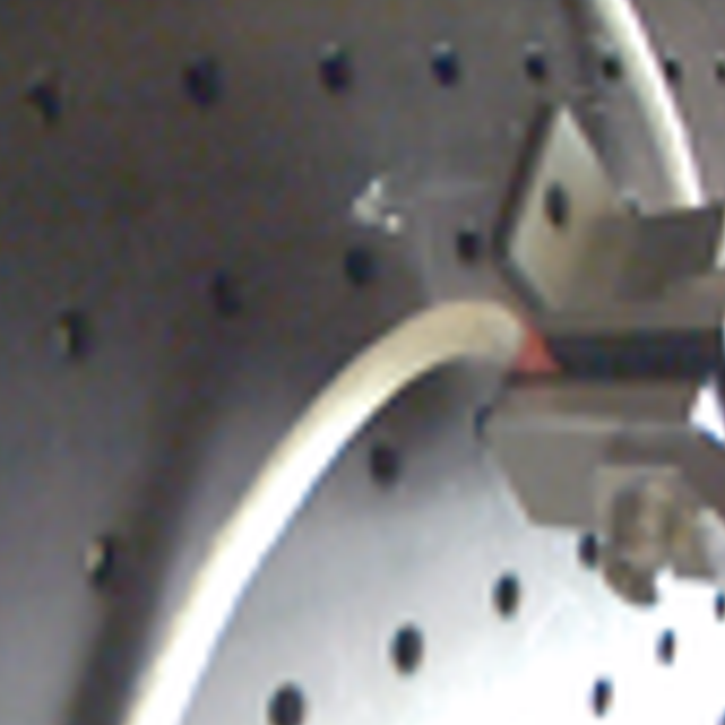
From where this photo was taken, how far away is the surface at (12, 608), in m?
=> About 0.113m
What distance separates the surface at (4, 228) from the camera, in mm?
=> About 114mm
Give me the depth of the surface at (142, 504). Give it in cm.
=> About 12.4cm
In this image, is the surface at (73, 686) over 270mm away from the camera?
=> No
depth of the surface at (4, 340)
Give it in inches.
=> About 4.5in
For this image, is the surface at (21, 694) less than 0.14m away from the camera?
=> Yes
